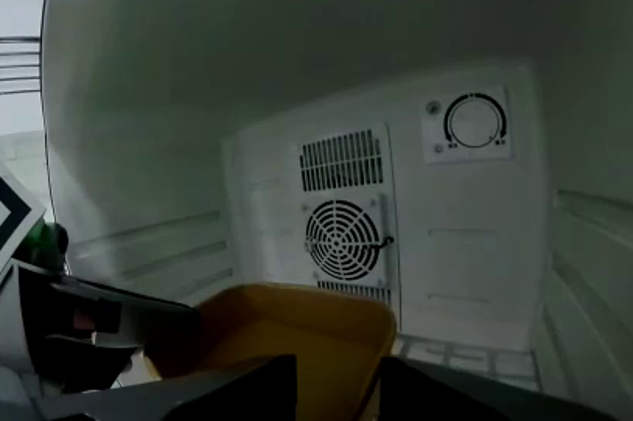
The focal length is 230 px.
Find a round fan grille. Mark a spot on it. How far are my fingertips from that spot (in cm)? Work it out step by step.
Where the fingertips would meet: pixel (320, 355), depth: about 10.7 cm
Round fan grille: pixel (346, 236), depth: about 21.4 cm
Ahead = object depth - fingertip depth = 21.4 - 10.7 = 10.7 cm
Right of the fingertips: about 1.7 cm
Down from the fingertips: about -6.0 cm
Straight-line distance = sqrt(ahead^2 + right^2 + down^2) = sqrt(10.7^2 + 1.7^2 + (-6.0)^2) = 12.4 cm
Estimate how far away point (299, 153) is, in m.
0.231
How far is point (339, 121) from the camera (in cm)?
19.8
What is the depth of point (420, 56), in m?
0.137
